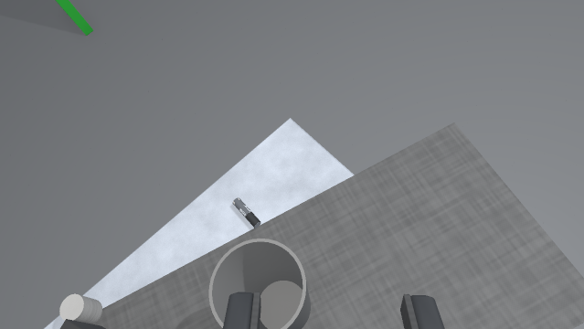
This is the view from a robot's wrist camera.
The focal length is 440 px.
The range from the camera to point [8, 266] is 159.6 cm.
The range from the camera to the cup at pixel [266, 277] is 46.8 cm.
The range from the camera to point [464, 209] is 48.5 cm.
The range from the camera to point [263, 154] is 56.5 cm.
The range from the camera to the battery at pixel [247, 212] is 52.2 cm.
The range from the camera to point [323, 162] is 54.4 cm.
